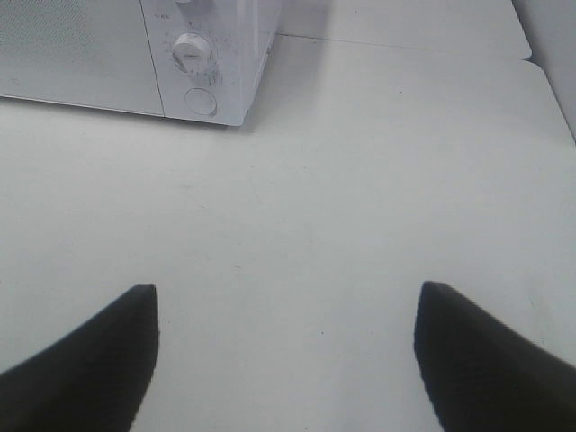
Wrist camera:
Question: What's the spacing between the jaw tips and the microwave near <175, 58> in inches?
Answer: Approx. 15.1 inches.

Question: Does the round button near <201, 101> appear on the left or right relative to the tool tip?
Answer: Left.

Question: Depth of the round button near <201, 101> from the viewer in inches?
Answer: Approx. 19.7 inches.

